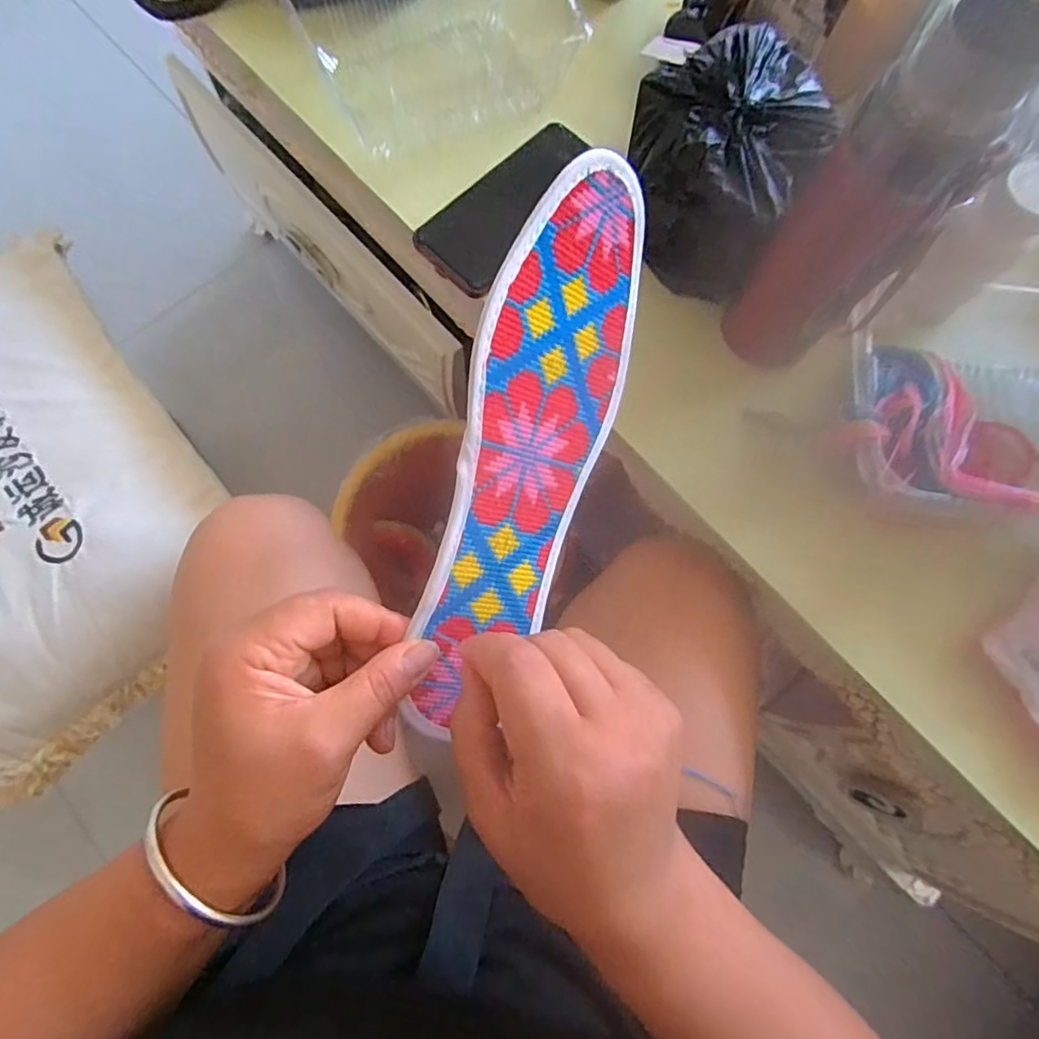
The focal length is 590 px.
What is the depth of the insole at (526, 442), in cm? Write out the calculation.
Endpoints: (590, 151), (444, 741)
Actual size ≈ 26.3 cm
Size in the image = √((590 - 444)² + (741 - 151)²) = 608 px
Distance from the camera = focal length · actual size / size in the image = 590 · 26.3 / 608 = 25.5 cm
